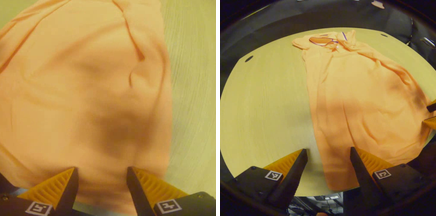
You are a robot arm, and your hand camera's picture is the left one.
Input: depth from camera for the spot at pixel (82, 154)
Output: The camera is 133 mm from the spot at pixel (82, 154).
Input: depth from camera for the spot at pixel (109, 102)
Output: The camera is 138 mm from the spot at pixel (109, 102).
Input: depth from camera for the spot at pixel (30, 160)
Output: The camera is 130 mm from the spot at pixel (30, 160).
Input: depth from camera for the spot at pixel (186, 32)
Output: The camera is 152 mm from the spot at pixel (186, 32).
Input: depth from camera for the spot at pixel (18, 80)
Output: The camera is 142 mm from the spot at pixel (18, 80).
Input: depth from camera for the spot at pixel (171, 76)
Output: The camera is 142 mm from the spot at pixel (171, 76).
